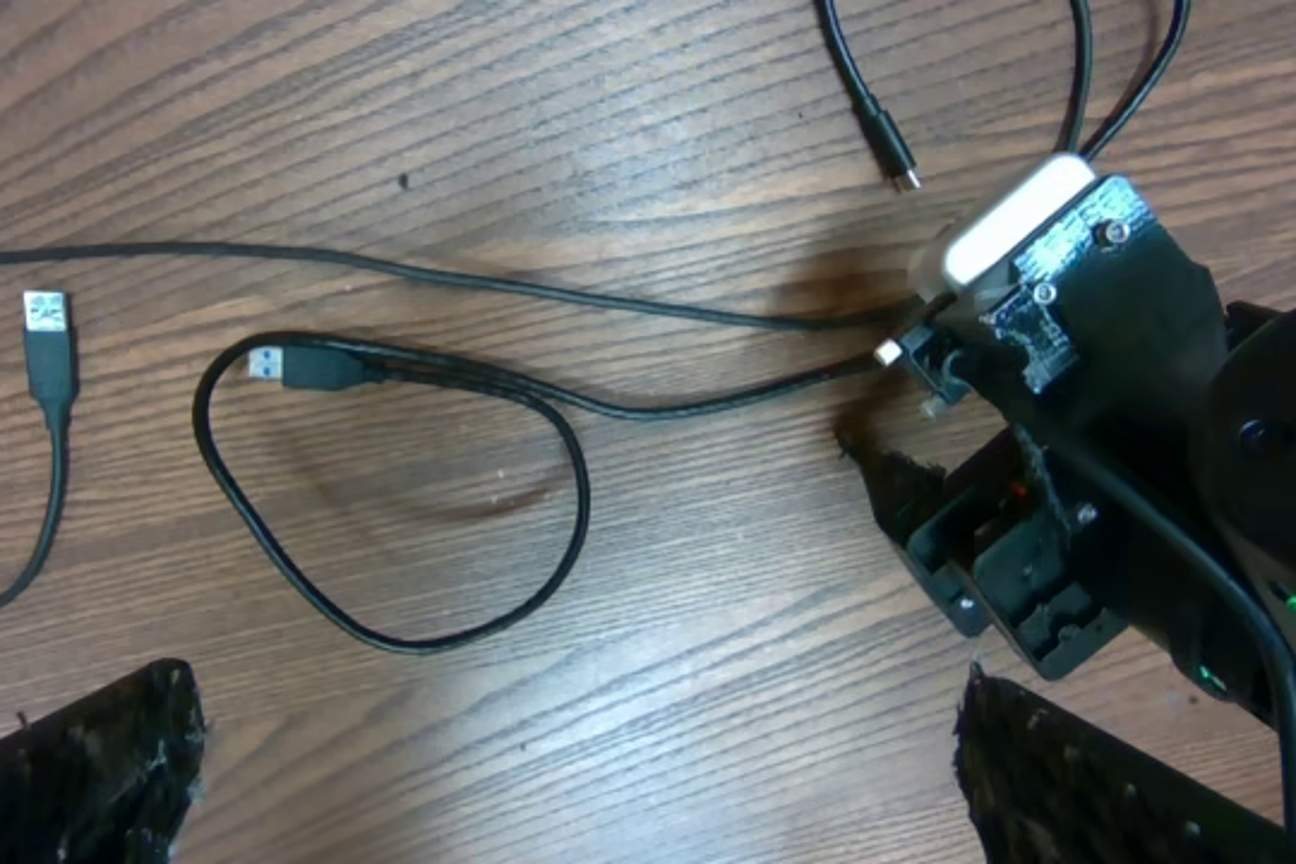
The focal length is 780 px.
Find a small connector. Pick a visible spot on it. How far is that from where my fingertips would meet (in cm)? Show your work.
Where the fingertips would meet: pixel (585, 709), depth ≈ 9.5 cm
Small connector: pixel (49, 322), depth ≈ 26.6 cm
Forward = object depth - fingertip depth = 26.6 - 9.5 = 17.1 cm
Right of the fingertips ≈ -18.7 cm
Down from the fingertips ≈ -7.2 cm
Distance = √(forward² + right² + down²) = √(17.1² + (-18.7)² + (-7.2)²) = 26.3 cm
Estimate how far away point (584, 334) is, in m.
0.288
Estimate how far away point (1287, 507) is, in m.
0.109
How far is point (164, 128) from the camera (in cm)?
26.2
